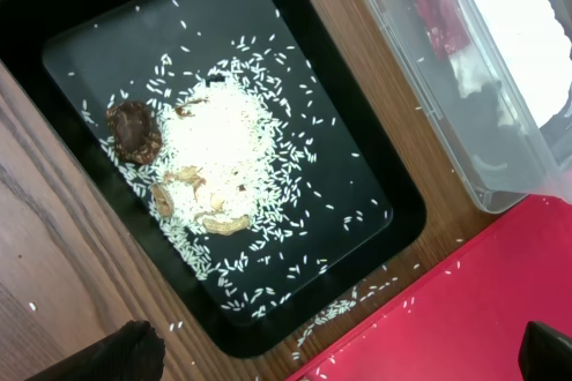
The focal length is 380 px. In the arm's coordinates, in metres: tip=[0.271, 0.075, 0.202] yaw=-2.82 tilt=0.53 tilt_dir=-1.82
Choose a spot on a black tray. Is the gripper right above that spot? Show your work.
Black tray: pixel (46, 39)
Going straight down, the gripper lands at: (258, 246)
Gap right in the picture ~ -0.142 m
Gap up in the picture ~ 0.144 m
Picture right, in the arm's axes = (cos(yaw), sin(yaw)) = (cos(-2.82), sin(-2.82)) = (-0.949, -0.316)
Picture up, in the arm's axes = (-sin(yaw), cos(yaw)) = (0.316, -0.949)
Move = gap right * picture right + gap up * picture up = -0.142 * (-0.949, -0.316) + 0.144 * (0.316, -0.949) = (0.180, -0.092) m
Target = tip + move = (0.271, 0.075) + (0.180, -0.092) = (0.451, -0.017) m
Length of the move = sqrt(0.180**2 + (-0.092)**2) = 0.202 m
Lined up (within 0.02 m)? 0.202 >= 0.02, so no
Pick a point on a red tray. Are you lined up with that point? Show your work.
Red tray: pixel (424, 361)
Going straight down, the gripper lands at: (258, 246)
Gap right in the picture ~ 0.151 m
Gap up in the picture ~ -0.113 m
Picture right, in the arm's axes = (cos(yaw), sin(yaw)) = (cos(-2.82), sin(-2.82)) = (-0.949, -0.316)
Picture up, in the arm's axes = (-sin(yaw), cos(yaw)) = (0.316, -0.949)
Move = gap right * picture right + gap up * picture up = 0.151 * (-0.949, -0.316) + (-0.113) * (0.316, -0.949) = (-0.179, 0.060) m
Target = tip + move = (0.271, 0.075) + (-0.179, 0.060) = (0.092, 0.135) m
Length of the move = sqrt((-0.179)**2 + 0.060**2) = 0.189 m
Lined up (within 0.02 m)? 0.189 >= 0.02, so no
